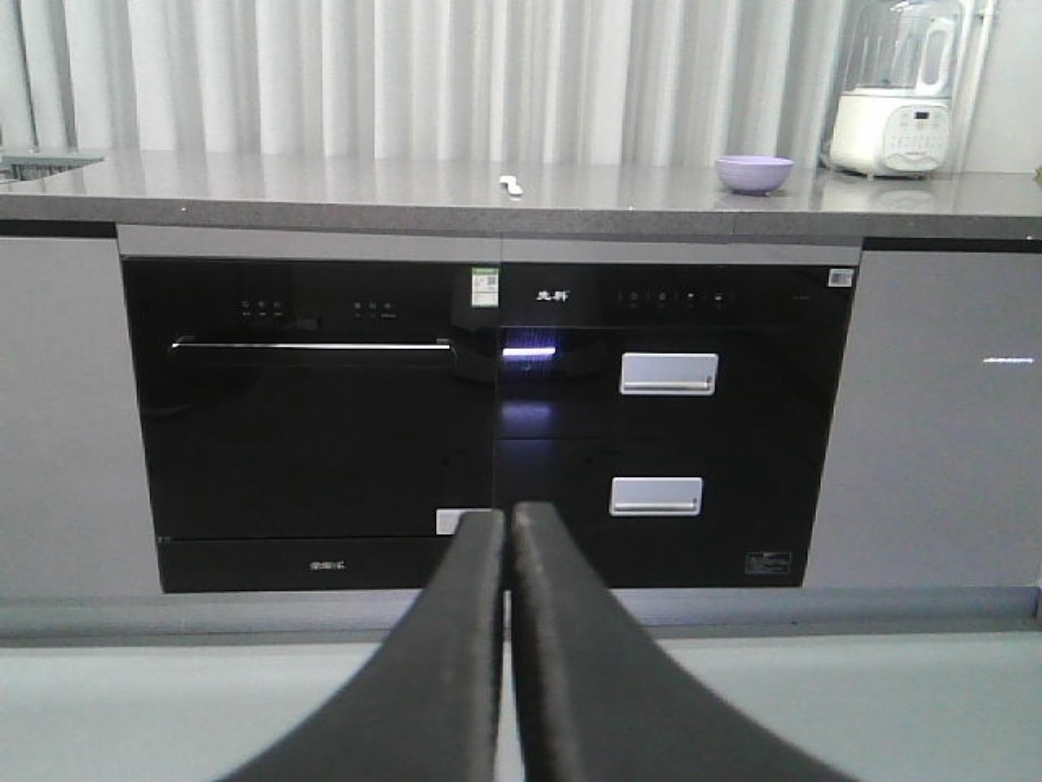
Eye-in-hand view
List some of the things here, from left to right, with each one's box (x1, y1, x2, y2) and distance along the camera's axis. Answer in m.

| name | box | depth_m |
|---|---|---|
| black oven | [124, 257, 497, 591] | 1.347 |
| black oven | [495, 262, 855, 586] | 1.396 |
| purple bowl | [715, 155, 793, 196] | 1.394 |
| white blender | [827, 0, 962, 178] | 1.643 |

